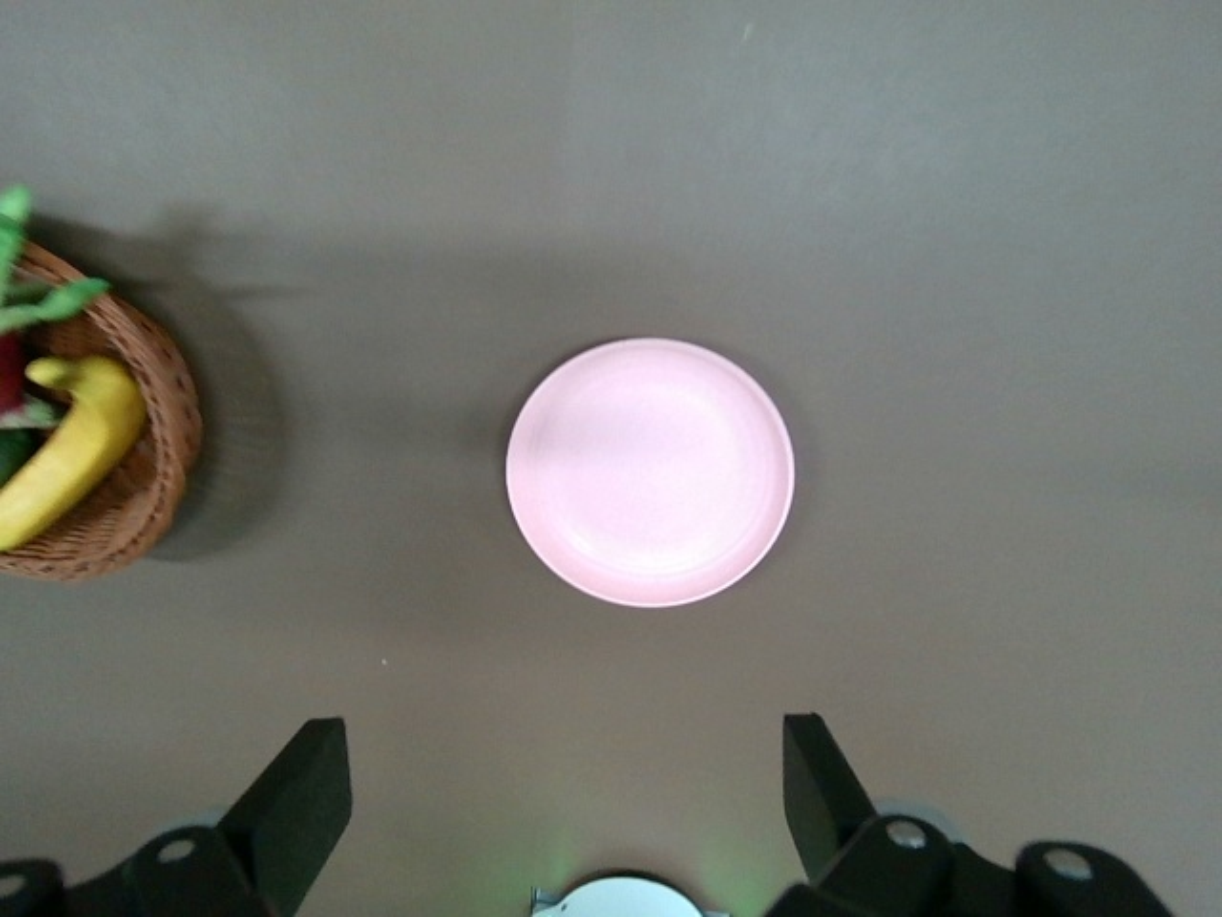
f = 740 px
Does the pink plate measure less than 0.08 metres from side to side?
No.

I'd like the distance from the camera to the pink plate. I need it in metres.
0.524 metres.

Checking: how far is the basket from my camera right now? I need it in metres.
0.500 metres.

